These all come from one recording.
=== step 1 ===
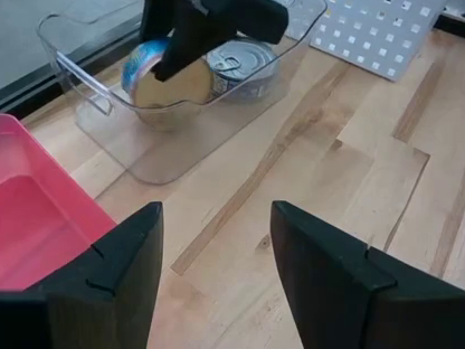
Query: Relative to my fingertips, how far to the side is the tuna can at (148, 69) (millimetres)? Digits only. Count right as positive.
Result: -46
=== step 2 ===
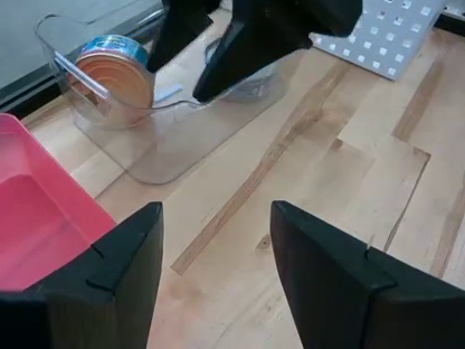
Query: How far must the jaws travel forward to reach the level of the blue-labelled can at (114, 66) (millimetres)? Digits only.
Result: 214
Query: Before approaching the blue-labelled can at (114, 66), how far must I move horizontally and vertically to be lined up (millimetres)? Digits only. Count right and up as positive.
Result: (-71, 18)
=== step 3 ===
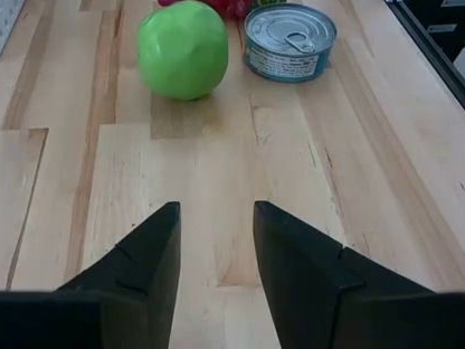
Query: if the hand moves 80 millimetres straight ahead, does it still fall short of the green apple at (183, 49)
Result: Yes.
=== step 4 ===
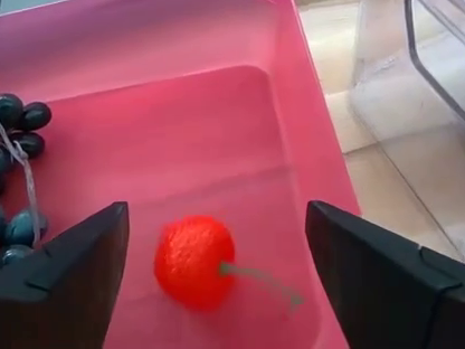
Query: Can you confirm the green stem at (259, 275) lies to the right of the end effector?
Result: Yes.
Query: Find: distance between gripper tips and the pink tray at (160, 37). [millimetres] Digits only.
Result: 144
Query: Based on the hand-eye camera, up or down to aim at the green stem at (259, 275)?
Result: down
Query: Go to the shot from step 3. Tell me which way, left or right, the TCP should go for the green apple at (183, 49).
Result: left
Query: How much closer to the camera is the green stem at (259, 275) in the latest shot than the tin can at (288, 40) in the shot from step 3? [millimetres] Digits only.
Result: 157
